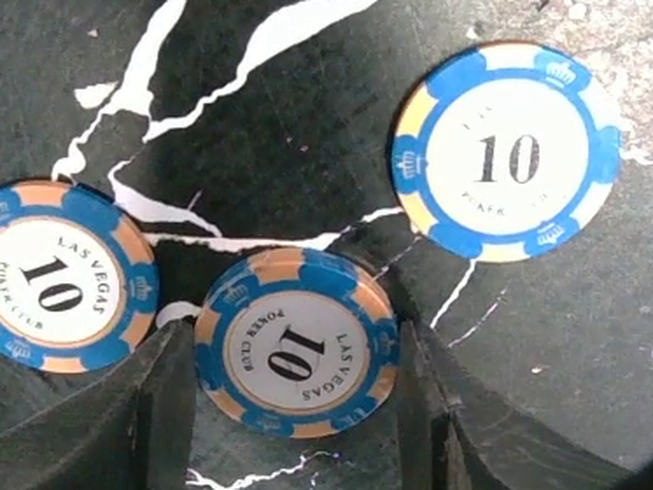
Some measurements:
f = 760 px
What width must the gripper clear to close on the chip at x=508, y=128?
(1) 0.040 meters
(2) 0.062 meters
1

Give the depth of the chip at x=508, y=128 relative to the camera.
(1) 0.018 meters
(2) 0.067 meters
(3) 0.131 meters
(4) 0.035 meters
3

